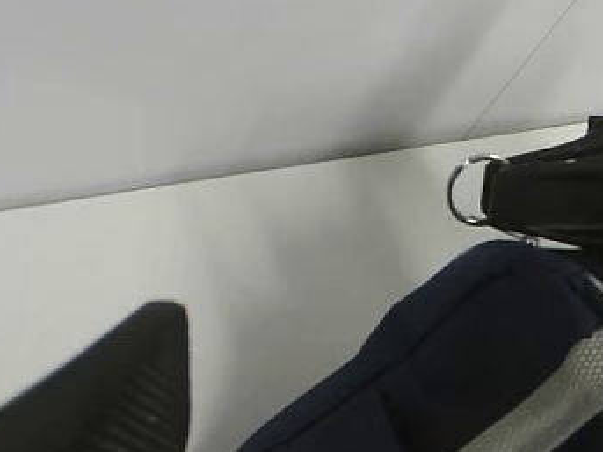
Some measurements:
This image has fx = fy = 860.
### Farther one, the point at [51, 27] or the point at [62, 218]?
point at [62, 218]

### Farther one, the point at [373, 148] or the point at [2, 329]?
point at [373, 148]

### So how far is the point at [373, 148] from the point at [2, 329]? Report lengths in cm. Digits only.
25.5

